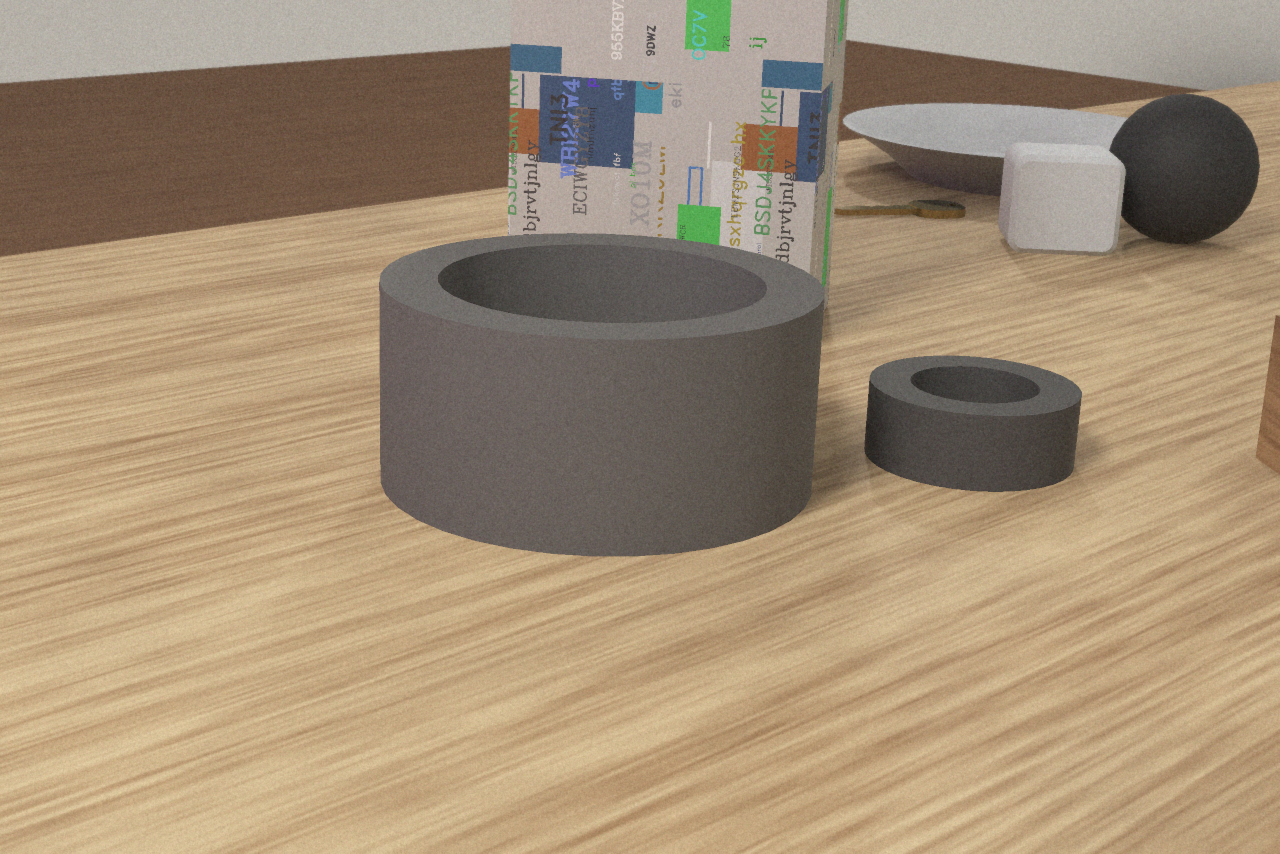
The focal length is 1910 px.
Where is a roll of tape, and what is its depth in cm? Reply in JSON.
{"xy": [598, 394], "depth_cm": 39.6}
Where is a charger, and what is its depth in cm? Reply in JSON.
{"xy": [1061, 199], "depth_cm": 70.3}
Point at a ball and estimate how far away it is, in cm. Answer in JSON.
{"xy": [1185, 168], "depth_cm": 70.4}
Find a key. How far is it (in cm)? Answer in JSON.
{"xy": [913, 208], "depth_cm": 77.0}
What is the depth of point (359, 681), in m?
0.346
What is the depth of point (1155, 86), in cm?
587.5
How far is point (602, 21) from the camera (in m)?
0.552
